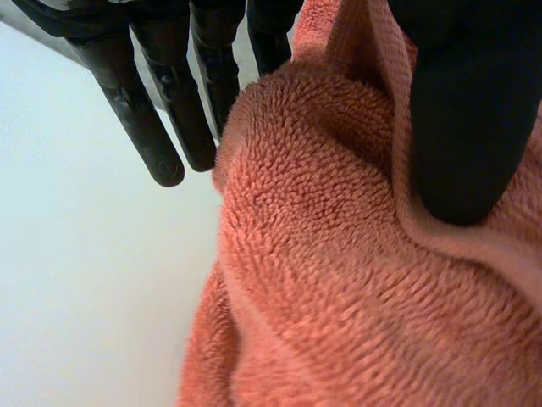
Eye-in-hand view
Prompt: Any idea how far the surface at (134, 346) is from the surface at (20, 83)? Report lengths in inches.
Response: 14.5 inches

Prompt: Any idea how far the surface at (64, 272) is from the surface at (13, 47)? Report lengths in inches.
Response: 13.2 inches

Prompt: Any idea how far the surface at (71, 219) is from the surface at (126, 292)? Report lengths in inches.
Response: 4.2 inches

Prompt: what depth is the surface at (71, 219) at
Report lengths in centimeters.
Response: 37.5 centimeters

